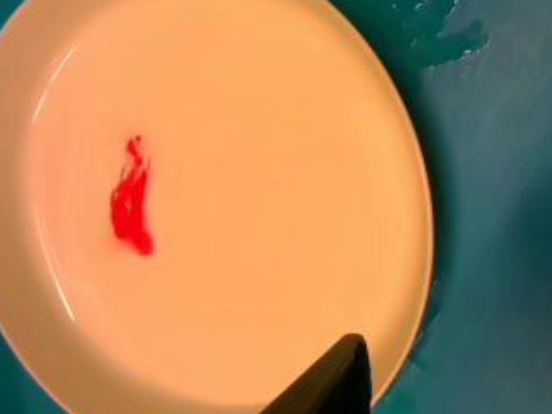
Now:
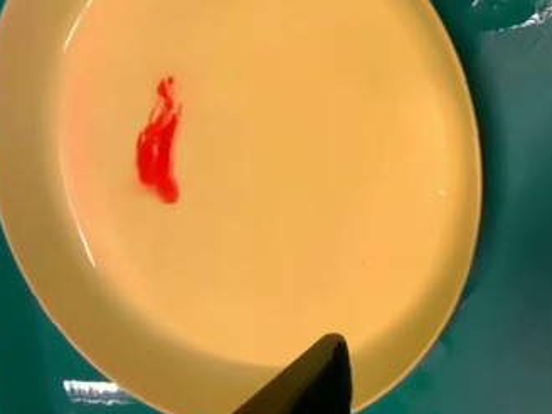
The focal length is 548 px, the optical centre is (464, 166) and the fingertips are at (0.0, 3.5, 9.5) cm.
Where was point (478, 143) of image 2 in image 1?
[425, 170]
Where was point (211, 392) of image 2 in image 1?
out of view
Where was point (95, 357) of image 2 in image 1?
out of view
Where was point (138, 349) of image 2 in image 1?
[124, 402]
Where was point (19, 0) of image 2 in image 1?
out of view
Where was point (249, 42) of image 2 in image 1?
[209, 95]
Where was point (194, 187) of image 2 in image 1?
[168, 237]
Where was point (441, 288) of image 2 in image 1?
[406, 311]
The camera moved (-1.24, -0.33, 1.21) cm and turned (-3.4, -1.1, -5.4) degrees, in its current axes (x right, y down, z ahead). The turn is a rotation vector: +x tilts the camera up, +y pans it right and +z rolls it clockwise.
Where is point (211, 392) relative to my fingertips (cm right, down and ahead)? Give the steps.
Same point in image 1: out of view, so can't triangulate
Estimated depth ≈ 20.5 cm
Right of the camera ≈ -9.6 cm
Down from the camera ≈ 8.6 cm
From the fingertips = (right, down, depth) − fingertips = (-9.6, 8.6, 20.5) − (0.0, 3.5, 9.5) = (-9.6, 5.1, 11.0) cm
Between the fingers? no
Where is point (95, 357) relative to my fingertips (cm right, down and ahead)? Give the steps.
Same point in image 1: out of view, so can't triangulate
Estimated depth ≈ 20.5 cm
Right of the camera ≈ -14.0 cm
Down from the camera ≈ 7.3 cm
From the fingertips = (right, down, depth) − fingertips = (-14.0, 7.3, 20.5) − (0.0, 3.5, 9.5) = (-14.0, 3.8, 11.0) cm
Between the fingers? no
